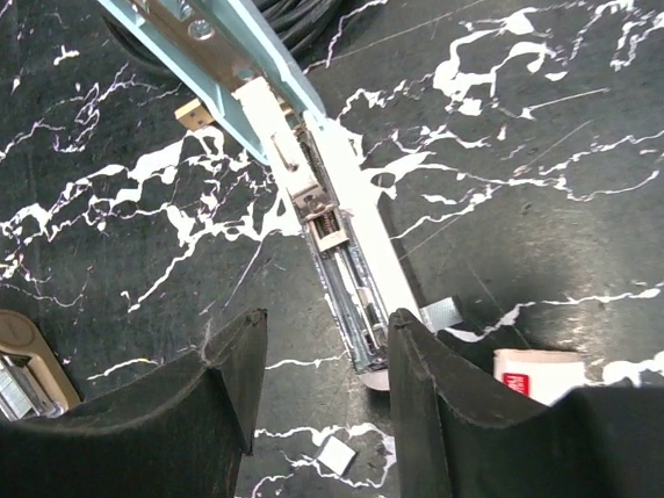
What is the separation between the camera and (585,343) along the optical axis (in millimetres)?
165

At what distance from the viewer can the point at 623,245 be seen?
0.163 m

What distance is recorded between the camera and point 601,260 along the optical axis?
0.165 metres

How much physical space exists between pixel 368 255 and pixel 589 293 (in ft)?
0.247

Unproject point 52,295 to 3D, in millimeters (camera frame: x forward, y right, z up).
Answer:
(248, -136, -23)

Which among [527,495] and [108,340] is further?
[108,340]

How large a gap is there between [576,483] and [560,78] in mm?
171

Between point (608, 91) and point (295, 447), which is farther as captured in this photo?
point (295, 447)

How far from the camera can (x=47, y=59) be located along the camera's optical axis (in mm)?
262

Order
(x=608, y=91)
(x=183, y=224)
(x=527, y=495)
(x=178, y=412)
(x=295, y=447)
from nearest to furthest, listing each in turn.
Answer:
(x=527, y=495) < (x=178, y=412) < (x=608, y=91) < (x=295, y=447) < (x=183, y=224)

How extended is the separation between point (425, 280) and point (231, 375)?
10.0cm

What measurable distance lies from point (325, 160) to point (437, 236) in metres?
0.049

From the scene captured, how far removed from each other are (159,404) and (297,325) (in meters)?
0.126

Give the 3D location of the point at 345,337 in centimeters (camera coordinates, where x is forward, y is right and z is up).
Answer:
(18.2, 0.5, -3.2)

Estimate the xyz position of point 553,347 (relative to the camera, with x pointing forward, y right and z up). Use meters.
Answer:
(0.168, 0.075, -0.034)

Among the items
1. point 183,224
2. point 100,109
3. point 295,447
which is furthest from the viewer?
point 100,109

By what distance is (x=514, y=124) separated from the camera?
0.179 metres

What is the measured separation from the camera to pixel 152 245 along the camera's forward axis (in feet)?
0.753

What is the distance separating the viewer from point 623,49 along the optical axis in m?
0.168

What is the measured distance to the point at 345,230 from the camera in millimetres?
171

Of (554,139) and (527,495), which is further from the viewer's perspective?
(554,139)

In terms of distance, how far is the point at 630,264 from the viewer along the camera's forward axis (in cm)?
16.2

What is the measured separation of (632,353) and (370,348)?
0.283 feet
